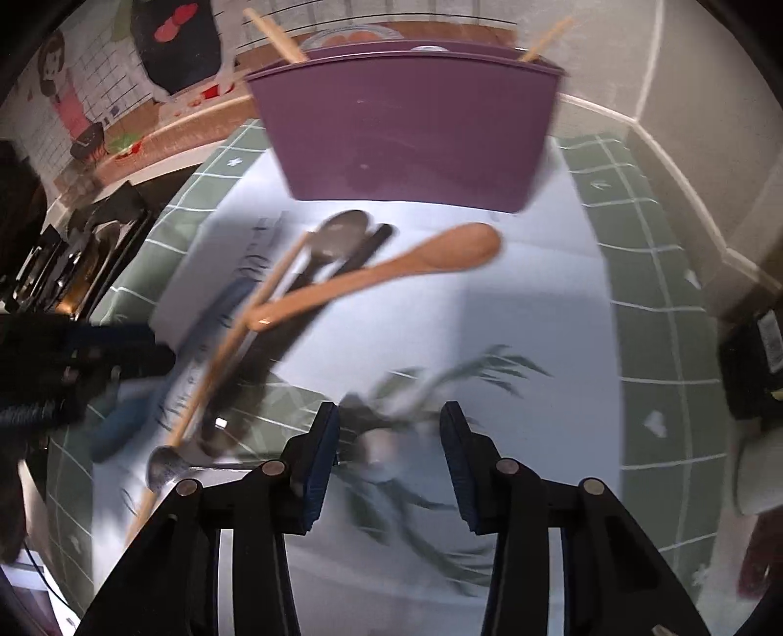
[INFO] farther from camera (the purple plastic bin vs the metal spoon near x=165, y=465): purple plastic bin
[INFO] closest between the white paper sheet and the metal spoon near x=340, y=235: white paper sheet
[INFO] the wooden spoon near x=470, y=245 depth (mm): 157
